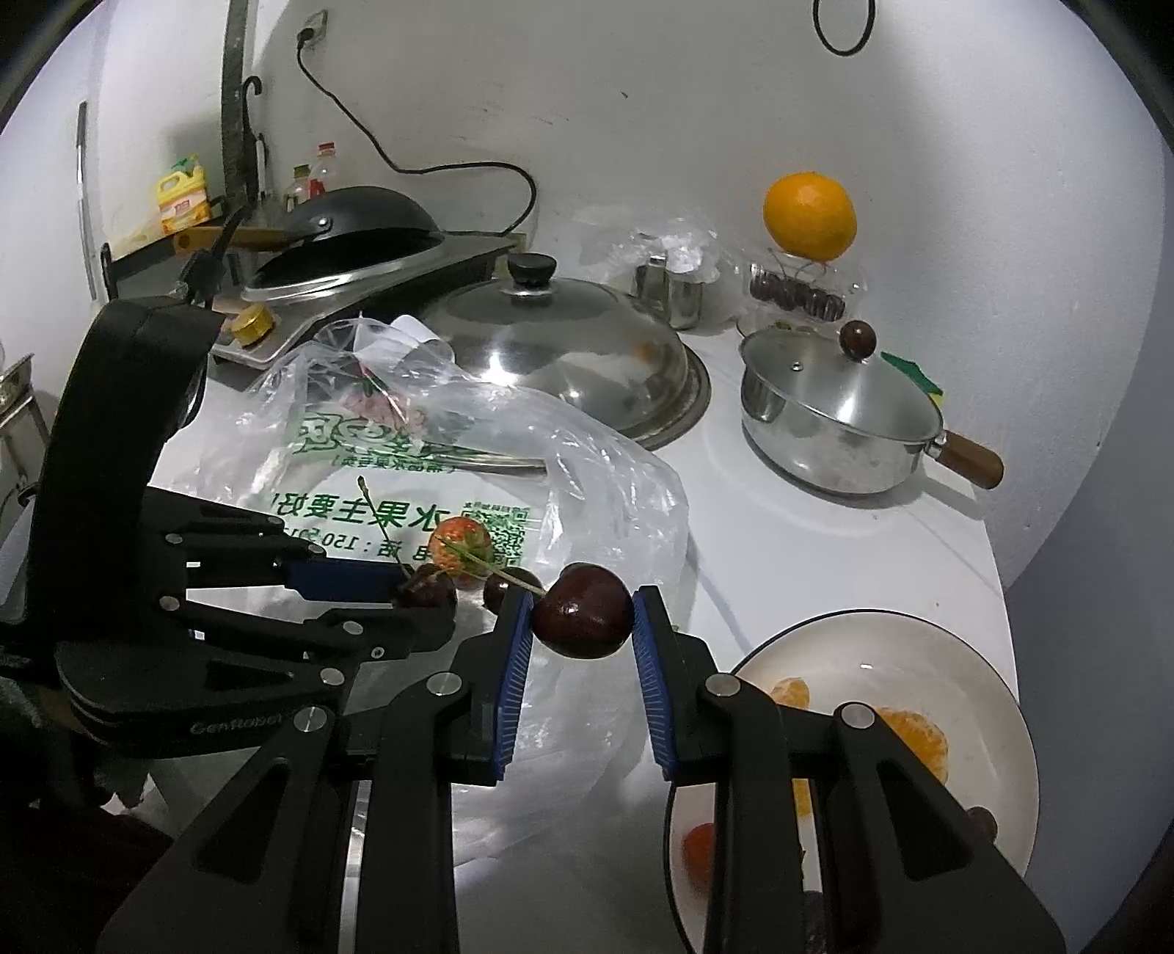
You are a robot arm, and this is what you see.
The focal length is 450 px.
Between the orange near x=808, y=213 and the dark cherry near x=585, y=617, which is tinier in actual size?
the dark cherry
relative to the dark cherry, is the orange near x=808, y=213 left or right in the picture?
right
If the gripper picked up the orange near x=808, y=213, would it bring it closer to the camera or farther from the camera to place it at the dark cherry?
closer
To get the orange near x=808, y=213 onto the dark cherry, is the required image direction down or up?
down
